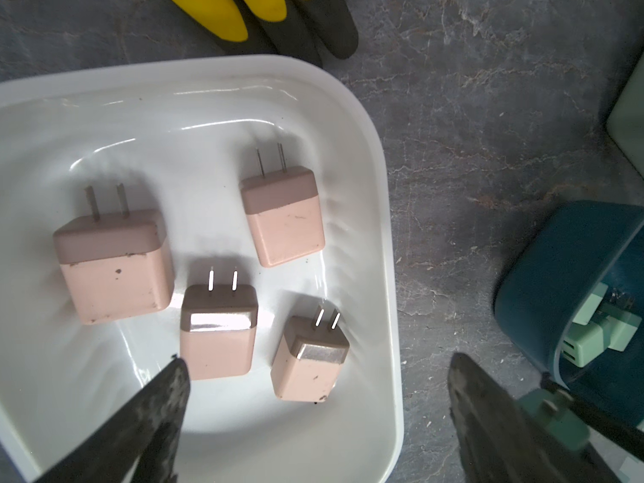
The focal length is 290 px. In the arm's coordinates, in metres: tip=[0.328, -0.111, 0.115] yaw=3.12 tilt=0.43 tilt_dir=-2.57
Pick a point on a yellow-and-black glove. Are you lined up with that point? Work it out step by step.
Yellow-and-black glove: pixel (261, 15)
Where the gripper would land: (259, 269)
Error right in the image: about 0.003 m
Error up in the image: about 0.129 m
Image right, in the arm's axes = (cos(yaw), sin(yaw)) = (cos(3.12), sin(3.12)) = (-1.000, 0.022)
Image up, in the arm's axes = (-sin(yaw), cos(yaw)) = (-0.022, -1.000)
Move = error right * image right + error up * image up = 0.003 * (-1.000, 0.022) + 0.129 * (-0.022, -1.000) = (-0.006, -0.129) m
Goal = tip + move = (0.328, -0.111) + (-0.006, -0.129) = (0.322, -0.240) m
Length of the move = sqrt((-0.006)^2 + (-0.129)^2) = 0.129 m
Lined up (within 0.02 m)? 0.129 >= 0.02, so no
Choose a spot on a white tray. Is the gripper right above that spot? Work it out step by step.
White tray: pixel (162, 128)
Where the gripper would land: (259, 269)
Error right in the image: about -0.047 m
Error up in the image: about 0.082 m
Image right, in the arm's axes = (cos(yaw), sin(yaw)) = (cos(3.12), sin(3.12)) = (-1.000, 0.022)
Image up, in the arm's axes = (-sin(yaw), cos(yaw)) = (-0.022, -1.000)
Move = error right * image right + error up * image up = -0.047 * (-1.000, 0.022) + 0.082 * (-0.022, -1.000) = (0.045, -0.083) m
Goal = tip + move = (0.328, -0.111) + (0.045, -0.083) = (0.373, -0.194) m
Length of the move = sqrt(0.045^2 + (-0.083)^2) = 0.094 m
Lined up (within 0.02 m)? 0.094 >= 0.02, so no
